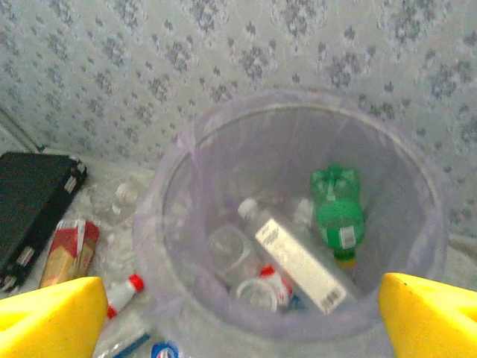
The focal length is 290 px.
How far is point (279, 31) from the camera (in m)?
0.347
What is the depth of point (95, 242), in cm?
57.5
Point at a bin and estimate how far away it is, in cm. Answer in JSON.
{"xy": [257, 145], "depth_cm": 38.4}
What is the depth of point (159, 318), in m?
0.221
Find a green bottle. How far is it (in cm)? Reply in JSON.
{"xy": [335, 186], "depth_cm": 35.6}
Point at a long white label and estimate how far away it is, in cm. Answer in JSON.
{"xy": [300, 265], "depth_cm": 35.1}
